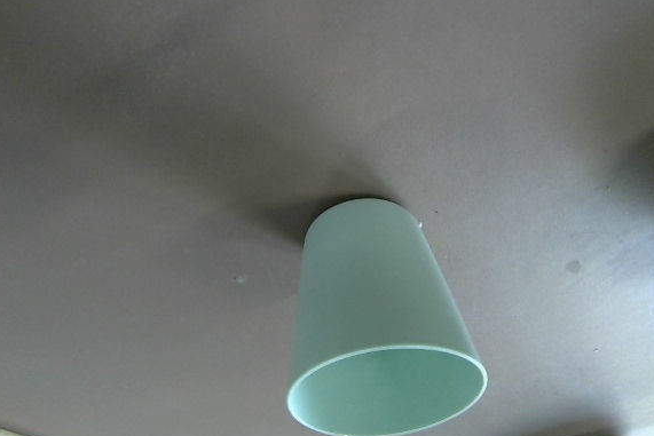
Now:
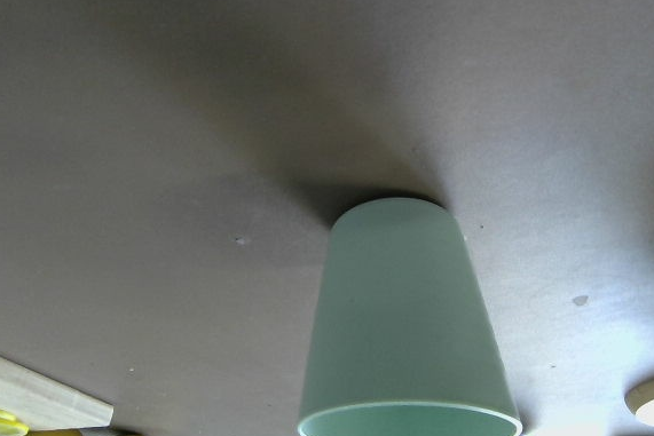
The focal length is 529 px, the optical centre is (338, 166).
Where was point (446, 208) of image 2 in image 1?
[392, 200]
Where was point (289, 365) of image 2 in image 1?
hidden
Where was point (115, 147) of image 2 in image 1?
[107, 216]
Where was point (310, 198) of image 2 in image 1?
[279, 222]
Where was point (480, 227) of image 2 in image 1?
[436, 212]
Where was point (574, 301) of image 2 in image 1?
[568, 269]
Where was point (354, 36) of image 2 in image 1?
[247, 72]
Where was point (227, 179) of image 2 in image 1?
[204, 222]
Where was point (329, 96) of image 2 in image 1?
[251, 127]
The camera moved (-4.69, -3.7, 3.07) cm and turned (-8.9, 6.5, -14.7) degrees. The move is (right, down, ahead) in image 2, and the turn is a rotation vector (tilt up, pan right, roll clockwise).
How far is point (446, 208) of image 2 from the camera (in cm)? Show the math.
In image 1: (392, 200)
Lens distortion: small
With the camera's turn undone = (392, 200) rotated by (8.9, -6.5, 14.7) degrees = (333, 123)
Disparity in x = 333 - 446 = -113 px
Pixels from centre = 333 - 338 = -5 px
Depth = (focal length * move right - pixels from centre * move ahead) / disparity = (529 * (-4.69) - (-5) * 3.07) / (-113) = (-2481.01 - (-15.35)) / (-113) = -2465.66 / (-113) = 21.8 cm
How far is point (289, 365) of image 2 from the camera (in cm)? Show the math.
In image 1: hidden, so can't triangulate
Depth by eye ~ 38.3 cm
